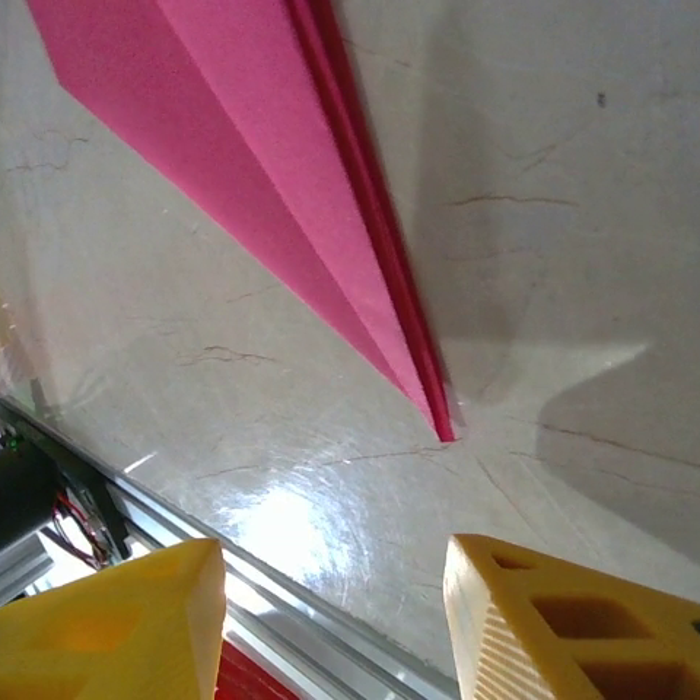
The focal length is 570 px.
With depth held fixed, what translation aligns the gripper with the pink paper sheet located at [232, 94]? Left 0.02 metres / up 0.07 metres
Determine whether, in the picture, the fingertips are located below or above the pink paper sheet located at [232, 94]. Below
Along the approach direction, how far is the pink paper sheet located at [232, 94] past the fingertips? 0.05 metres
